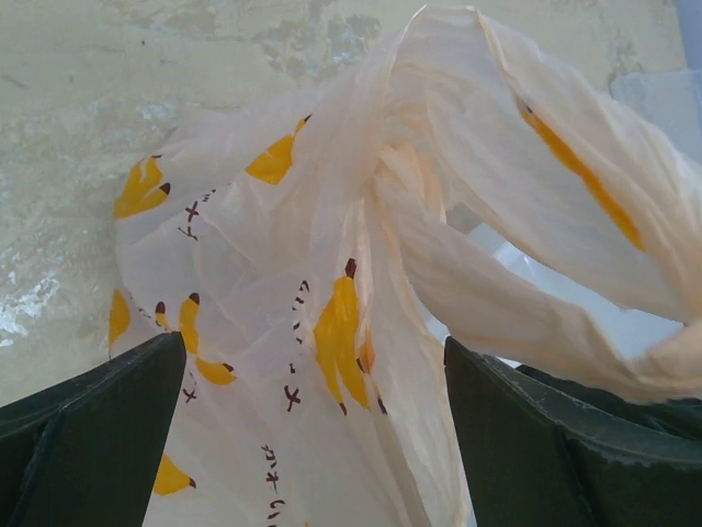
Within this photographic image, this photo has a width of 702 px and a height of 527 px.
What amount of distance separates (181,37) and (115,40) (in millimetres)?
50

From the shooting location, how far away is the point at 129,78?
14.20 inches

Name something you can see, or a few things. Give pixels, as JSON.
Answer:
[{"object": "plastic bag", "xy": [304, 329]}]

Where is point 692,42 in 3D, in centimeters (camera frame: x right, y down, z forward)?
(49.2, -31.8, 68.8)

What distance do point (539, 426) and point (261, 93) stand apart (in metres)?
0.386

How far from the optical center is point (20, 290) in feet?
1.070

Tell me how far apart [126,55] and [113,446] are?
352 mm

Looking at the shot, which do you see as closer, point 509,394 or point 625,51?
point 509,394

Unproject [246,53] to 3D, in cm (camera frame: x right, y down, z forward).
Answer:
(-9.0, -18.1, 40.2)

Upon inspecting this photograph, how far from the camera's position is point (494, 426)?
0.103 meters

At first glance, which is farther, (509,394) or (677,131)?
(677,131)

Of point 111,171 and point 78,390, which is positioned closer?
point 78,390

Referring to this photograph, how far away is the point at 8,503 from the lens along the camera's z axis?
6.6cm

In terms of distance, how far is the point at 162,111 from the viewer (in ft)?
1.216

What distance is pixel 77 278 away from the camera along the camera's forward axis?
13.49 inches

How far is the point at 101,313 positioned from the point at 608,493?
14.33 inches

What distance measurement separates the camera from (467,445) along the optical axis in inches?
4.82

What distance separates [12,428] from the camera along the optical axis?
0.073m
